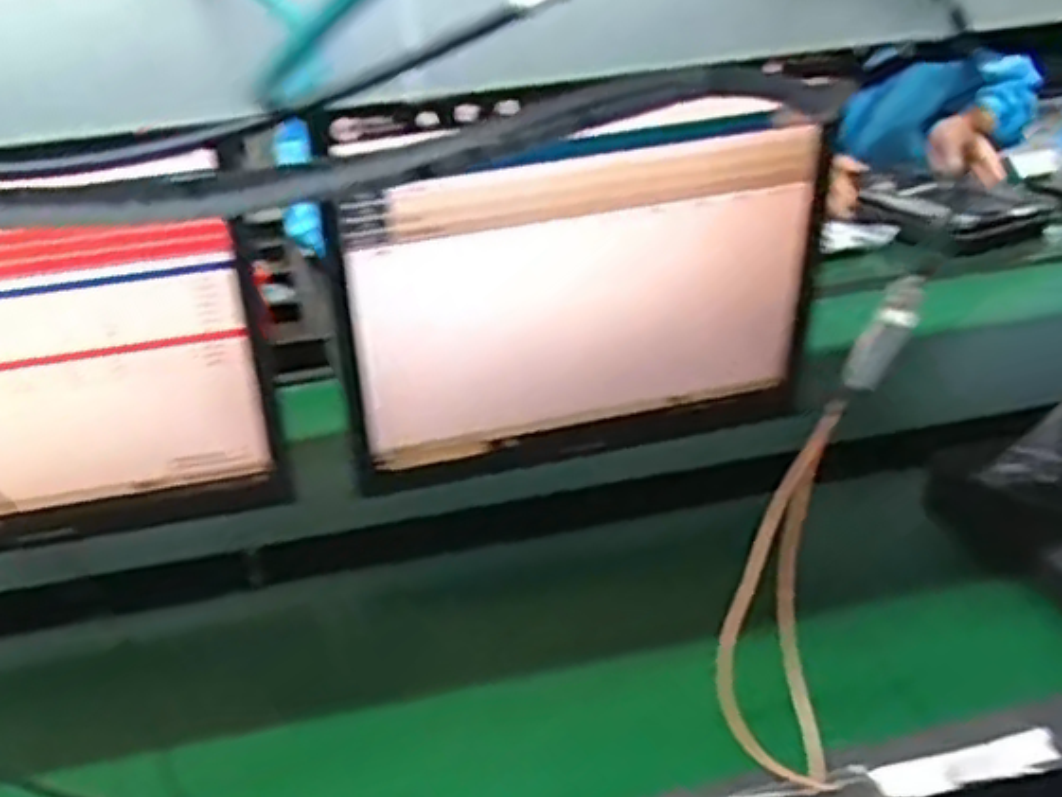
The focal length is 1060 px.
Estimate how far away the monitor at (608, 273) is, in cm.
78.1
